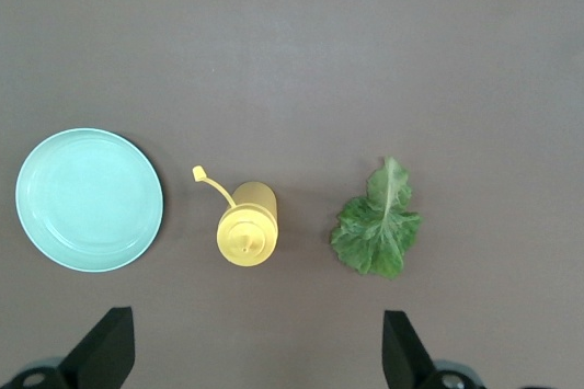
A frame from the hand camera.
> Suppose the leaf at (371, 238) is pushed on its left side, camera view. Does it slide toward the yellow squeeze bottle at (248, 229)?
no
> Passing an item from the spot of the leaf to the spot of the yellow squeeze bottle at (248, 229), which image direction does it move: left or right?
left
